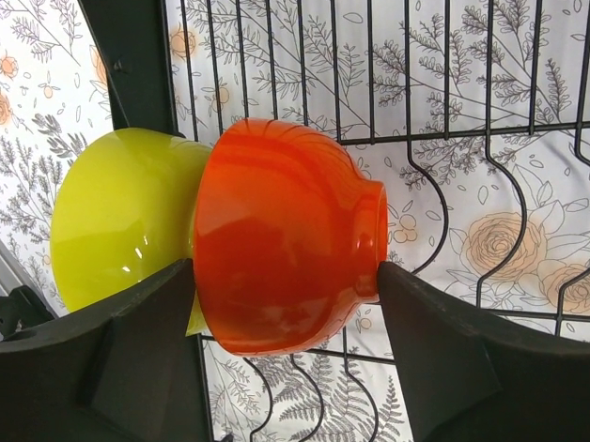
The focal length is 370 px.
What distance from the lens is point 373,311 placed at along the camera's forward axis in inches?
9.22

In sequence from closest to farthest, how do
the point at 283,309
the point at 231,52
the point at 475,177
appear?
the point at 283,309, the point at 475,177, the point at 231,52

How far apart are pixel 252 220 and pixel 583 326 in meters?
0.19

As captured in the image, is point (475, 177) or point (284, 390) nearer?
point (475, 177)

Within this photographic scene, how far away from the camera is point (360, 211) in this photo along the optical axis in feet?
0.46

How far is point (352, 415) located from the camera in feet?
0.84

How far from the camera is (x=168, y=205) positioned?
14.8 centimetres

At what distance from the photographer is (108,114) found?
27.5 centimetres

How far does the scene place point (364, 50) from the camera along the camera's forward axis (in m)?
0.20

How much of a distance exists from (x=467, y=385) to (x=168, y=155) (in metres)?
0.14

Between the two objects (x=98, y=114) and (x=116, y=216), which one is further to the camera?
(x=98, y=114)

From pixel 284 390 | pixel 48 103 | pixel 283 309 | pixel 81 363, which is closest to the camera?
pixel 81 363

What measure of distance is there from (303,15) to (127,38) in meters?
0.10

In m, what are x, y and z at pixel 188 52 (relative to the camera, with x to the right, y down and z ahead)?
(-0.070, -0.111, 0.240)

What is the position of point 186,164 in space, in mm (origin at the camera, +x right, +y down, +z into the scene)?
(-48, -25, 161)

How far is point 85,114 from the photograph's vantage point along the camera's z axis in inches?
11.12

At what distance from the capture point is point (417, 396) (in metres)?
0.10

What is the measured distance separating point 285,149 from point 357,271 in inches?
2.10

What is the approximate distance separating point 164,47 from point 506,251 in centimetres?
22.9

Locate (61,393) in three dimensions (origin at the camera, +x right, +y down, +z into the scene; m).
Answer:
(-0.040, 0.030, 0.062)

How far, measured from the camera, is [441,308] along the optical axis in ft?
0.31

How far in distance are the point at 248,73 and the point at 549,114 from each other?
16.7 cm

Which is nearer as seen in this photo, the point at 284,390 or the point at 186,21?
the point at 186,21
